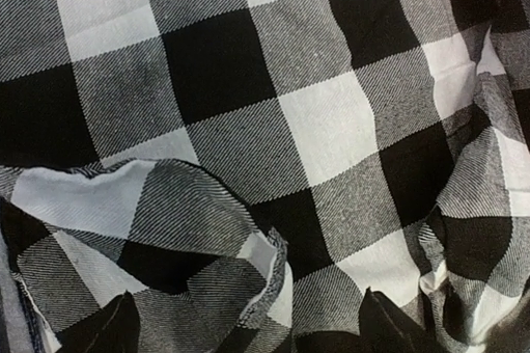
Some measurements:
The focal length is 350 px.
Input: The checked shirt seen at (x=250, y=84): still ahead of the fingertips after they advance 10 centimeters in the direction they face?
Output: nope
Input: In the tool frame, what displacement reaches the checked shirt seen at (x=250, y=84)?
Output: 0.1 centimeters right, 4.5 centimeters up and 7.6 centimeters forward
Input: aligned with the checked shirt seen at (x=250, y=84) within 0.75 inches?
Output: nope
